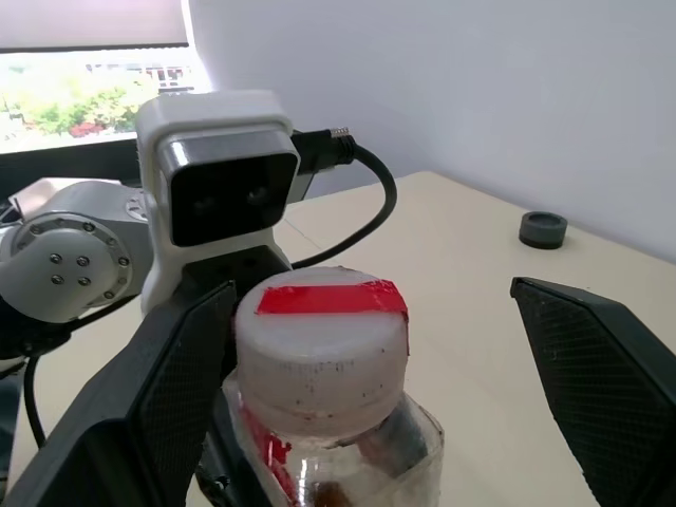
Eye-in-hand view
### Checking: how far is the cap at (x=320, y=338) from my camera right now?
Approximately 8.6 cm

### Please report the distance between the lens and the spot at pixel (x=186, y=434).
Approximately 7.0 cm

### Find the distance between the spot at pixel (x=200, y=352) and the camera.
Approximately 7.8 cm

